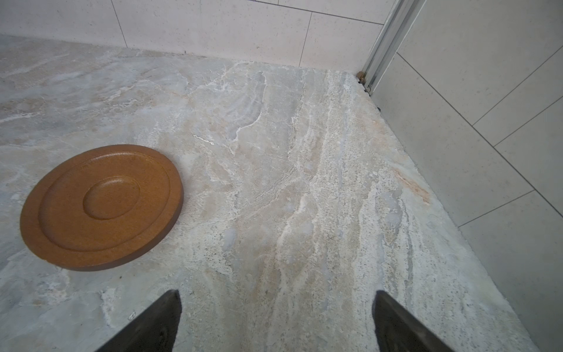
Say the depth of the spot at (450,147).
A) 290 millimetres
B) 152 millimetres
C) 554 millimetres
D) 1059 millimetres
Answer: A
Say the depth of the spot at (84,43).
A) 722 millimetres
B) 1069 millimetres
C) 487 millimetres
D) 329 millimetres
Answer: D
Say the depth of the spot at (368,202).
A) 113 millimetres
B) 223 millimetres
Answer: B
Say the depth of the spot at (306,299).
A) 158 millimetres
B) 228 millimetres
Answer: A
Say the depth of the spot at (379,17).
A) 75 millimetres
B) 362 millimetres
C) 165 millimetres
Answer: B
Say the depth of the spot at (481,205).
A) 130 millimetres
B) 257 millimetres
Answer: B
